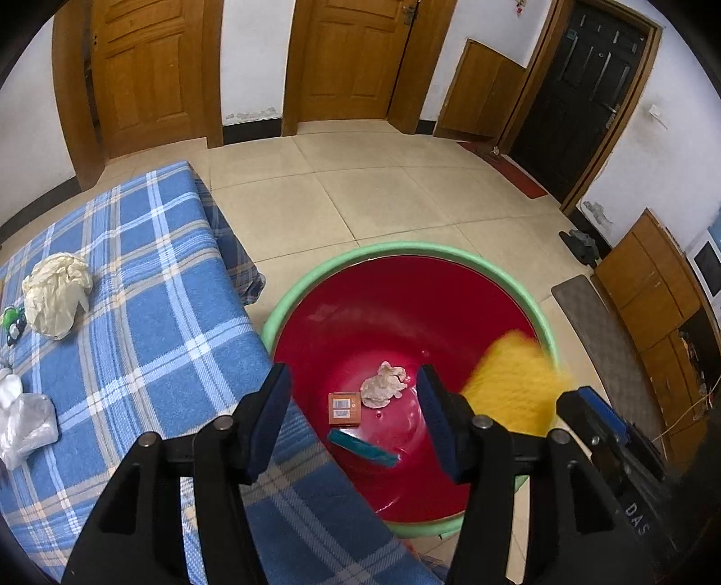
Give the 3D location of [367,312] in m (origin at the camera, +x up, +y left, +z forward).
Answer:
(-0.016, -0.012, 0.301)

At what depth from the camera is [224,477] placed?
52 mm

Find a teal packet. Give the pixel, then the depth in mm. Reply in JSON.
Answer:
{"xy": [362, 448], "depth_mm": 321}

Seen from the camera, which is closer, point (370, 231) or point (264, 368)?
point (264, 368)

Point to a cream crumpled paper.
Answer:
[55,292]

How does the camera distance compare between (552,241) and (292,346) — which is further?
(552,241)

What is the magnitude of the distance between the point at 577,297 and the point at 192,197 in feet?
5.071

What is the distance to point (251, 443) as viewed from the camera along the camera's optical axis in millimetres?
70

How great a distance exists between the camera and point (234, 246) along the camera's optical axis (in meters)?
0.400

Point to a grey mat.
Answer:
(604, 355)

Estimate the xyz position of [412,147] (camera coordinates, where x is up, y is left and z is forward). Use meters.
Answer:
(0.992, -0.367, 1.612)

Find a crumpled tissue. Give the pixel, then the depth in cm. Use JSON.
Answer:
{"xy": [382, 385], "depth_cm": 38.8}

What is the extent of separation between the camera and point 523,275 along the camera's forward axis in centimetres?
108.5

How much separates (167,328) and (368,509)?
0.152m

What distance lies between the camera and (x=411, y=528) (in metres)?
0.125

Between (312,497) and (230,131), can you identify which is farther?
(230,131)

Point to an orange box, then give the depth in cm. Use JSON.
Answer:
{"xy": [345, 409], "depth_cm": 34.6}

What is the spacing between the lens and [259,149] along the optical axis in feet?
4.261

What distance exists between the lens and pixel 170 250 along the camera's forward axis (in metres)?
0.174

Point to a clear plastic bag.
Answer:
(25, 425)

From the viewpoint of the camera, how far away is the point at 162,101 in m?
1.014

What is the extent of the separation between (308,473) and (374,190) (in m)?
1.250

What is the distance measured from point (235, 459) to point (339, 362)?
305mm
